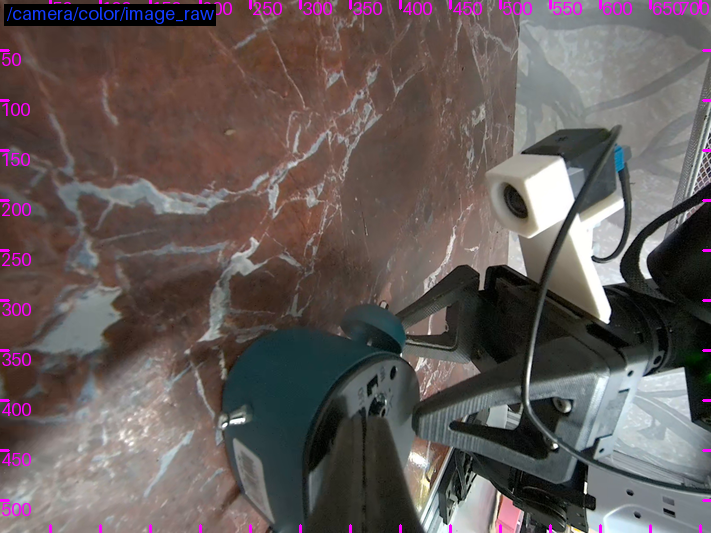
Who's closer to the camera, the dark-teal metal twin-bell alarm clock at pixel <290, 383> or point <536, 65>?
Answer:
The dark-teal metal twin-bell alarm clock at pixel <290, 383>
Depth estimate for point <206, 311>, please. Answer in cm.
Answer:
11.6 centimeters
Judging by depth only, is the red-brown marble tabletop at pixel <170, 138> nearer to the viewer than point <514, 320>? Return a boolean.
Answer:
True
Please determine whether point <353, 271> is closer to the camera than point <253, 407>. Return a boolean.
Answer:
False
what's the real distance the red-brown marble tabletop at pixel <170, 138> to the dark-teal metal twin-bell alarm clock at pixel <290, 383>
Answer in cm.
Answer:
8.8 centimeters
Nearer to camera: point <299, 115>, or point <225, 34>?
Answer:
Point <225, 34>
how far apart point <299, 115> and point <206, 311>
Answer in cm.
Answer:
9.1 centimeters
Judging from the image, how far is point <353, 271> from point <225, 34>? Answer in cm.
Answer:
12.2 centimeters
